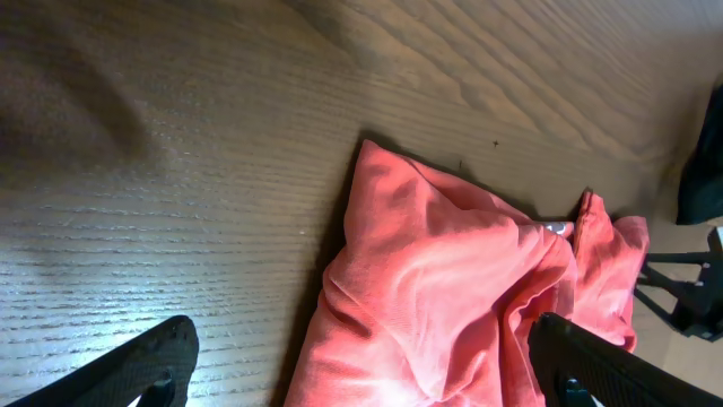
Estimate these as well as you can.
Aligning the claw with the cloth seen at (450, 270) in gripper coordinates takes 0.05 m to the right and 0.05 m down.
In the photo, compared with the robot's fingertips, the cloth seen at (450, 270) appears higher.
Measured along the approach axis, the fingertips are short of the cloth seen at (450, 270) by 0.10 m.
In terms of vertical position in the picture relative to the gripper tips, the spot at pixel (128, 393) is further down.
